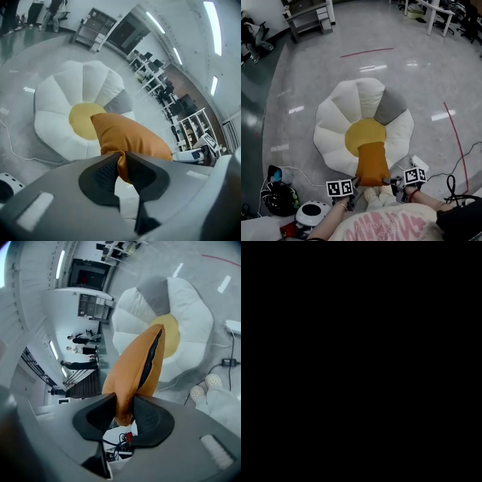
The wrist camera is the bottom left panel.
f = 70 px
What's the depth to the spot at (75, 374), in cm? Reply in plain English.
The spot at (75, 374) has a depth from the camera of 370.0 cm.
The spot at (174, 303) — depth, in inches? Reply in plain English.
Relative to the camera, the spot at (174, 303) sits at a depth of 11.7 in.
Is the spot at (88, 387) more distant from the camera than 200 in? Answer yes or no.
No.
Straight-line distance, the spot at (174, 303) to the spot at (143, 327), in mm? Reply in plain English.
Measured point to point, the spot at (174, 303) and the spot at (143, 327) are 353 mm apart.
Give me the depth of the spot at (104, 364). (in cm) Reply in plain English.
The range from the camera to the spot at (104, 364) is 209.8 cm.
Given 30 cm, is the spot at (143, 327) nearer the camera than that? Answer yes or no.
No.
